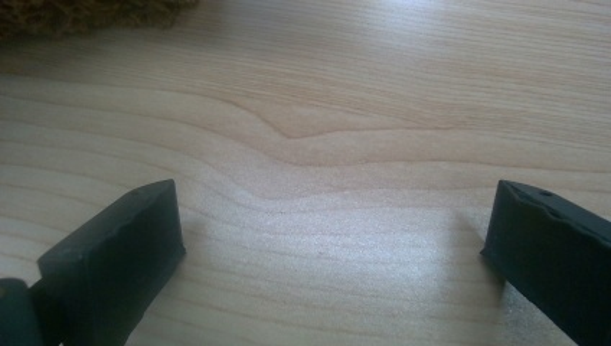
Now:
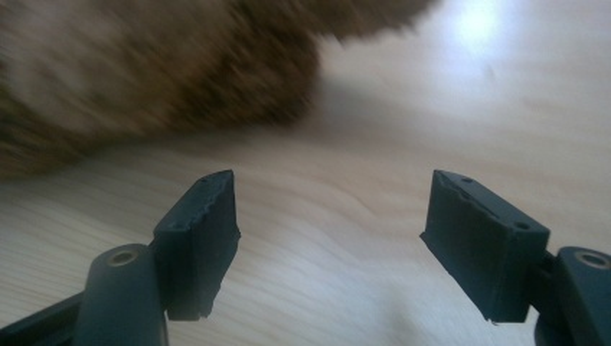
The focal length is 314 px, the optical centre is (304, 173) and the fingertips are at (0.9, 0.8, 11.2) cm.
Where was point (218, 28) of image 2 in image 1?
out of view
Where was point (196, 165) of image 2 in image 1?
[27, 90]
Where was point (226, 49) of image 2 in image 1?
out of view
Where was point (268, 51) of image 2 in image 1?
out of view
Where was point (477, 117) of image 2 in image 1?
[418, 1]
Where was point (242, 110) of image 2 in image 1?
[92, 5]
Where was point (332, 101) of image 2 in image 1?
out of view
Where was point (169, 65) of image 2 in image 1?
out of view
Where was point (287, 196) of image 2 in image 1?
[160, 123]
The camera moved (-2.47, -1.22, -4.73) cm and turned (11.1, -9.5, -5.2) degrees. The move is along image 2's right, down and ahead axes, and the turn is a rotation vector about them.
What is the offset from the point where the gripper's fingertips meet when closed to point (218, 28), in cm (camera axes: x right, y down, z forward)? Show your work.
Same point in image 1: out of view, so can't triangulate
Depth by eye ≈ 16.0 cm
Right of the camera = (x - centre x) × depth / focal length = (218 - 304) × 16.0 / 314 = -4.4 cm
Down from the camera = (y - centre y) × depth / focal length = (28 - 173) × 16.0 / 314 = -7.4 cm
From the fingertips = (right, down, depth) - fingertips = (-4.4, -7.4, 16.0) - (0.9, 0.8, 11.2) = (-5.3, -8.2, 4.8) cm
Is that point where the fingertips would close? no
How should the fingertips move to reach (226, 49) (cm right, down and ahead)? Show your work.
Same point in image 1: out of view, so can't triangulate
Depth by eye ≈ 17.1 cm
Right of the camera = (x - centre x) × depth / focal length = (226 - 304) × 17.1 / 314 = -4.2 cm
Down from the camera = (y - centre y) × depth / focal length = (49 - 173) × 17.1 / 314 = -6.8 cm
From the fingertips = (right, down, depth) - fingertips = (-4.2, -6.8, 17.1) - (0.9, 0.8, 11.2) = (-5.1, -7.6, 5.9) cm
Is that point where the fingertips would close? no
